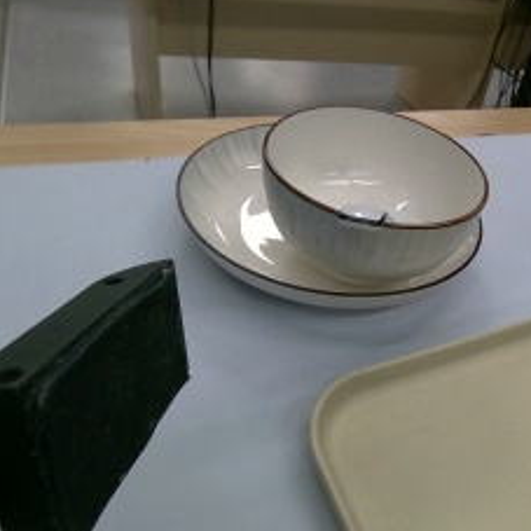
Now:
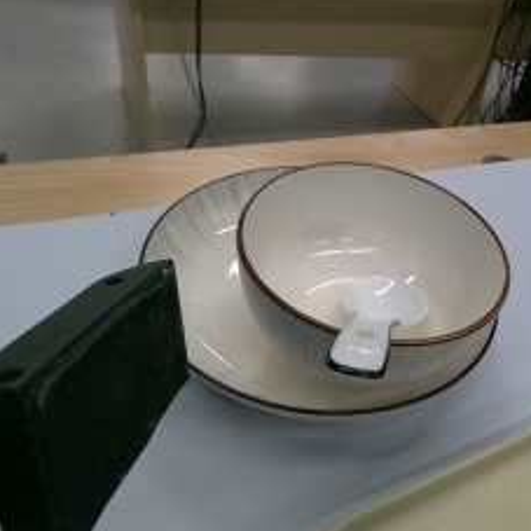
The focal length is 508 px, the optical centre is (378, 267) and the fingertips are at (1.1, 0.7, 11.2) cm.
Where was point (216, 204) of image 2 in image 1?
[238, 149]
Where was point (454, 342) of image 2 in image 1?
[441, 232]
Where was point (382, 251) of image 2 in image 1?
[381, 183]
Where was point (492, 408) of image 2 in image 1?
[476, 316]
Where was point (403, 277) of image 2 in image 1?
[397, 203]
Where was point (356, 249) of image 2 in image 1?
[360, 181]
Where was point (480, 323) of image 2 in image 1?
[464, 218]
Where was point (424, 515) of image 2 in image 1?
[414, 381]
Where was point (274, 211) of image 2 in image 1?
[292, 140]
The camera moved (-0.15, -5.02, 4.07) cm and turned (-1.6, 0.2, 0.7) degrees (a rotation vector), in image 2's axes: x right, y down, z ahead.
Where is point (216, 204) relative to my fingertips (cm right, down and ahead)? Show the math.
Same point in image 1: (238, 149)
Lens distortion: small
Corrected for the turn = (238, 149) rotated by (1.6, -0.2, -0.7) degrees = (234, 136)
Shift in y = 136 − 204 = -68 px
Pixels from centre = 136 − 267 = -131 px
Depth = (focal length × move down − pixels from centre × move ahead) / shift = (508 × (-5.02) − (-131) × 4.07) / (-68) = (-2550.16 − (-533.17)) / (-68) = -2016.99 / (-68) = 29.7 cm
Right of the camera = (x − centre x) × depth / focal length = (216 − 378) × 29.7 / 508 = -9.5 cm
Down from the camera = (y − centre y) × depth / focal length = (204 − 267) × 29.7 / 508 = -3.7 cm
Offset = (right, down, depth) − fingertips = (-9.5, -3.7, 29.7) − (1.1, 0.7, 11.2) = (-10.6, -4.4, 18.5) cm
Between the fingers? no
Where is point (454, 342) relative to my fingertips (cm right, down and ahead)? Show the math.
Same point in image 1: (441, 232)
Lens distortion: small
Corrected for the turn = (441, 232) rotated by (1.6, -0.2, -0.7) degrees = (439, 217)
Shift in y = 217 − 342 = -125 px
Pixels from centre = 217 − 267 = -50 px
Depth = (focal length × move down − pixels from centre × move ahead) / shift = (508 × (-5.02) − (-50) × 4.07) / (-125) = (-2550.16 − (-203.5)) / (-125) = -2346.66 / (-125) = 18.8 cm
Right of the camera = (x − centre x) × depth / focal length = (454 − 378) × 18.8 / 508 = 2.8 cm
Down from the camera = (y − centre y) × depth / focal length = (342 − 267) × 18.8 / 508 = 2.8 cm
Offset = (right, down, depth) − fingertips = (2.8, 2.8, 18.8) − (1.1, 0.7, 11.2) = (1.7, 2.1, 7.6) cm
Between the fingers? no
